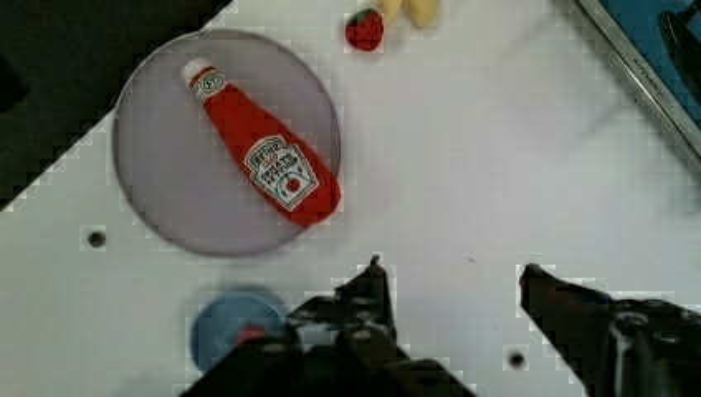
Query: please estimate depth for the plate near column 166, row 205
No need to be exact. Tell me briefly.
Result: Roughly 561mm.
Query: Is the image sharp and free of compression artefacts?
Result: No, the image is rather soft and shows visible blocky compression artefacts.
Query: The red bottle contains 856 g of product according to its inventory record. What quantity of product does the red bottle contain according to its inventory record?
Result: 856 g
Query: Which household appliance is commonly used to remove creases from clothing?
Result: An iron
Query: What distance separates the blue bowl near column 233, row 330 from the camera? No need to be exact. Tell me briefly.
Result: 560mm from the camera.
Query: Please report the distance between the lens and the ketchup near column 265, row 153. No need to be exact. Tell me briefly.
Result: It's roughly 513mm from the lens.
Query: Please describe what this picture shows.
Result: A robot gripper is seen above a white surface holding a round plate with a red Heinz ketchup bottle on it, a blue bowl with something red inside, a strawberry and part of a blue object with a metallic edge.
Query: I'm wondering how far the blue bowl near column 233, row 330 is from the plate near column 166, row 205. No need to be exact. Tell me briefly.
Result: Around 155mm.
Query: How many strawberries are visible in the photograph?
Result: There is one strawberry visible.
